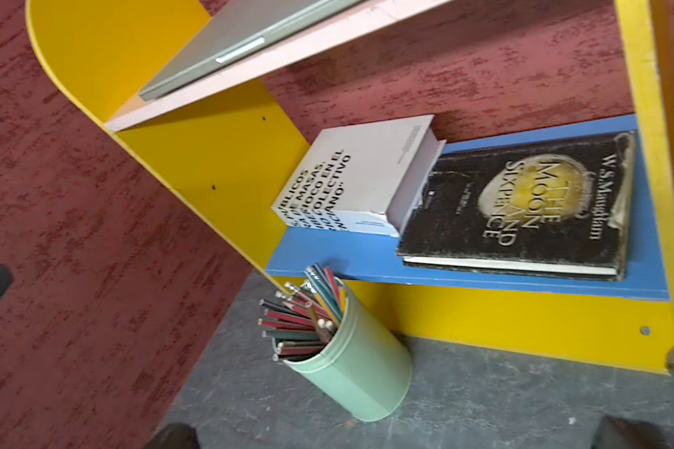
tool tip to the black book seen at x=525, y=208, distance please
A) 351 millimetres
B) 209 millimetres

A

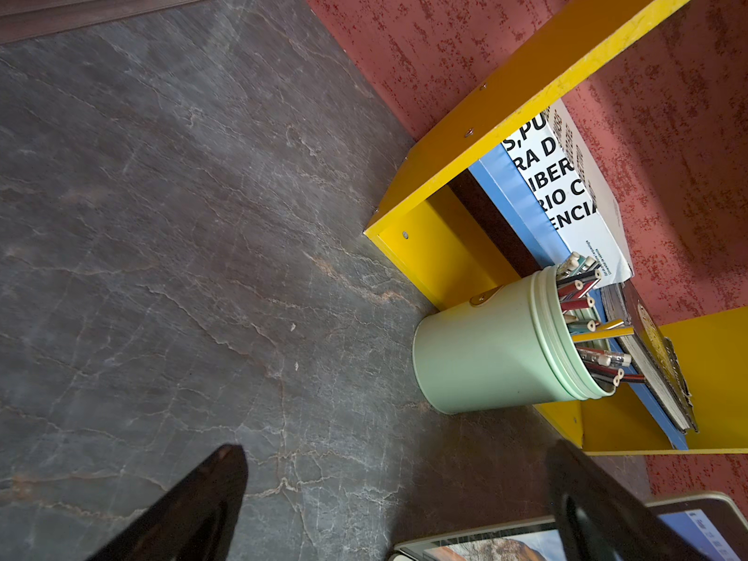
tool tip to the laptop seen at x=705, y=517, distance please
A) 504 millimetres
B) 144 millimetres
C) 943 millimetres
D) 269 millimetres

B

